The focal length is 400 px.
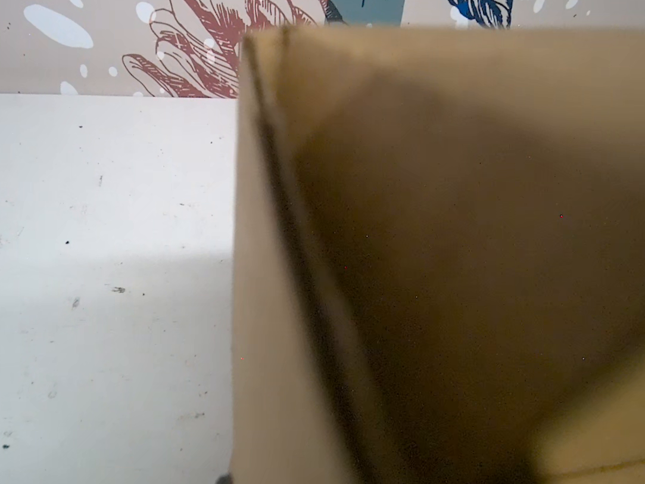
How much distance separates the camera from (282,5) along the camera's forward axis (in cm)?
43.5

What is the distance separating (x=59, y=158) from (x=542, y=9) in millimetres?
534

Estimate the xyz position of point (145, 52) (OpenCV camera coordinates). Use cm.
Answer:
(-19.3, -19.2, 41.7)

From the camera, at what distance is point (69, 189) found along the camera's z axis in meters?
0.272

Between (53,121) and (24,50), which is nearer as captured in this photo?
(53,121)

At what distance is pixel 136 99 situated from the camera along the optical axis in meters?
0.391

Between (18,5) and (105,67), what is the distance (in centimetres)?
9.2

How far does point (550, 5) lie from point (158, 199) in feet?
1.596

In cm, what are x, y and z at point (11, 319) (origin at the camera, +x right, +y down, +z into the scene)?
(-16.5, 3.9, 18.5)

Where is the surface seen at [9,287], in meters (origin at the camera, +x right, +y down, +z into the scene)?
(-0.178, 0.024, 0.199)

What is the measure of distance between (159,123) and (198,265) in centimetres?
18.4

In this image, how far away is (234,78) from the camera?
1.510 ft

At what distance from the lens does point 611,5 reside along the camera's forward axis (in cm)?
54.0

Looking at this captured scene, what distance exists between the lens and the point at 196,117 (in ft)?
1.256

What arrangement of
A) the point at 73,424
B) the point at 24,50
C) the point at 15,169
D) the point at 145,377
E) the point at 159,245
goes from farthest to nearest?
the point at 24,50 > the point at 15,169 > the point at 159,245 > the point at 145,377 > the point at 73,424

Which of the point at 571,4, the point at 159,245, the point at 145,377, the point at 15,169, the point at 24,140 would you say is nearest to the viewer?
the point at 145,377

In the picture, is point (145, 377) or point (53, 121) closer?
point (145, 377)

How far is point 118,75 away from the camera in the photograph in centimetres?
41.9

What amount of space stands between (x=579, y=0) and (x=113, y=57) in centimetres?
52.0

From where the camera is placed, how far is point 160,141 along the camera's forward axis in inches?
13.42

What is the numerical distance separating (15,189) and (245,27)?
285 millimetres

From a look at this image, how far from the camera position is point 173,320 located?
20.8 cm

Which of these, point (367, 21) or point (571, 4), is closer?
point (367, 21)
